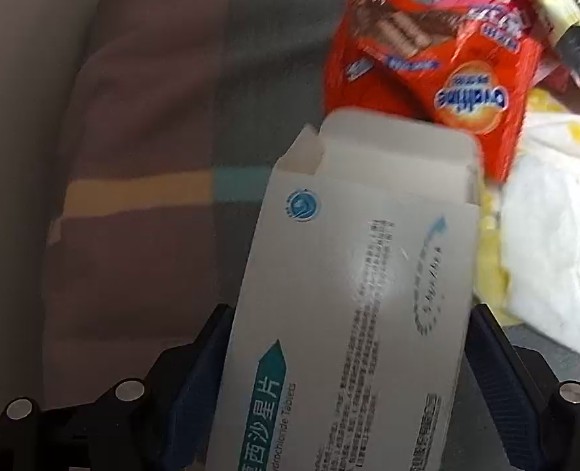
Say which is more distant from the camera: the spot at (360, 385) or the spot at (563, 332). Of the spot at (360, 385) and the spot at (563, 332), the one sitting further away is the spot at (563, 332).
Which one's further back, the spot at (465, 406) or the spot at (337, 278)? Seen from the camera, of the spot at (465, 406) and the spot at (337, 278) the further one is the spot at (465, 406).
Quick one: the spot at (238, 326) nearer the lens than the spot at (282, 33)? yes
